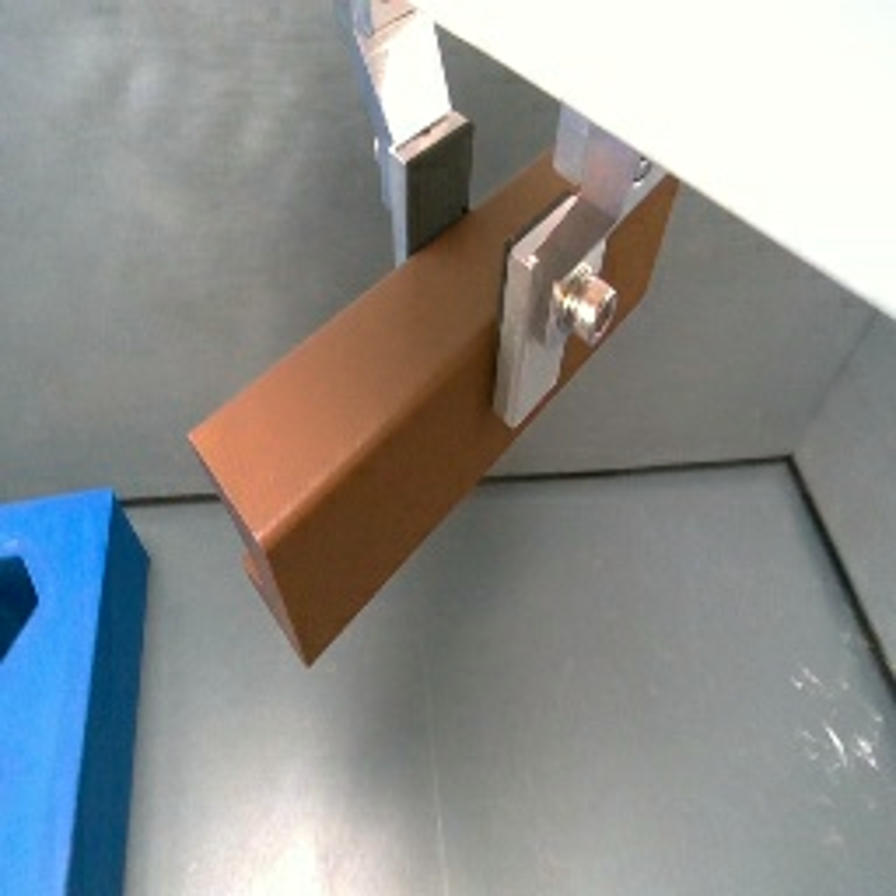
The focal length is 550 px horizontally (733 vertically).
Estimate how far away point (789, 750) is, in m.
0.28
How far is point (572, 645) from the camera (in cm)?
29.3
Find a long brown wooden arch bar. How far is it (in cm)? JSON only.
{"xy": [334, 463], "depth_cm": 11.4}
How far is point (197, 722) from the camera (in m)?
0.26
